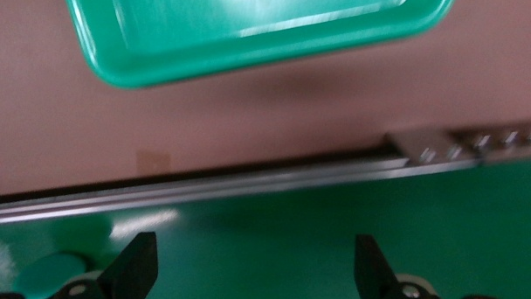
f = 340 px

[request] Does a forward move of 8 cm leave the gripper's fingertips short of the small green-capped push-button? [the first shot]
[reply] No
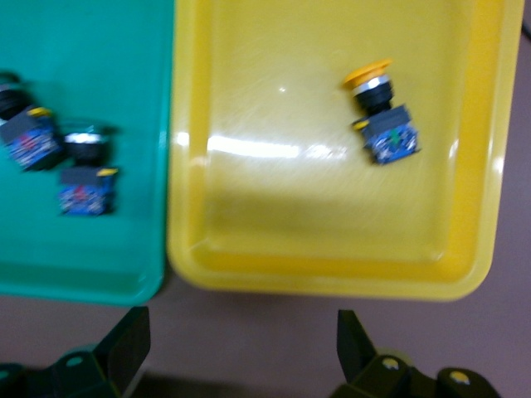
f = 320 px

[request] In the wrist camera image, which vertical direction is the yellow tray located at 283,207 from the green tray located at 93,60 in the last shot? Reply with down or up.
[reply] down
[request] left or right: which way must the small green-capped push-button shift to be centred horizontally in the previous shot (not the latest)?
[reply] right
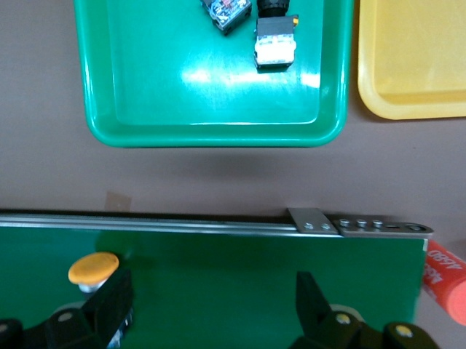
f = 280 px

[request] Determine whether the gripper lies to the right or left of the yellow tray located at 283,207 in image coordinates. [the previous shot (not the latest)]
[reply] left
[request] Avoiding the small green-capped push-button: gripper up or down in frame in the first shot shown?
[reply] up
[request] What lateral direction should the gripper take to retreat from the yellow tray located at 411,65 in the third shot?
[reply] left
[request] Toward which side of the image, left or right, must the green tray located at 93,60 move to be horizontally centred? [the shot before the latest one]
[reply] right
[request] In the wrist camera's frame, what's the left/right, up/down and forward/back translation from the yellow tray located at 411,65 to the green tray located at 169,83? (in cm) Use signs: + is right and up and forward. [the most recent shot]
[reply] [-24.0, -1.3, 1.7]
